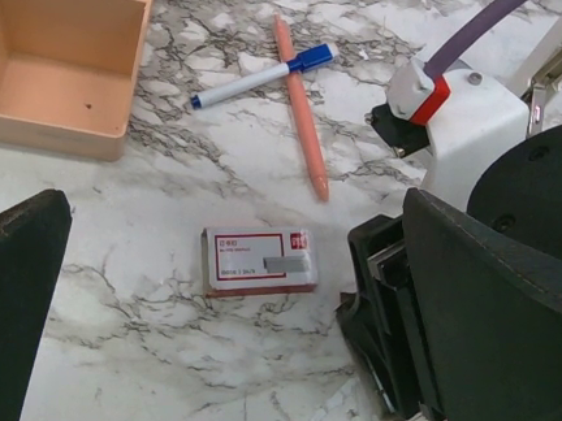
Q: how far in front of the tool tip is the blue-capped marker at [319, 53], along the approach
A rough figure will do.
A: 214 millimetres
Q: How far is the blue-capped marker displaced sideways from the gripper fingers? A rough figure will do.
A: right: 49 millimetres
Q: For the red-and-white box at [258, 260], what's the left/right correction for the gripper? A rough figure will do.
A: right: 6 millimetres
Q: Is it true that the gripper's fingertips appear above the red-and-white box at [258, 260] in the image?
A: yes
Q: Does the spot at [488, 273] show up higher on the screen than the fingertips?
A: no
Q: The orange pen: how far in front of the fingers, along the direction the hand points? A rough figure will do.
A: 193 millimetres
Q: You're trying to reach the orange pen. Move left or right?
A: right
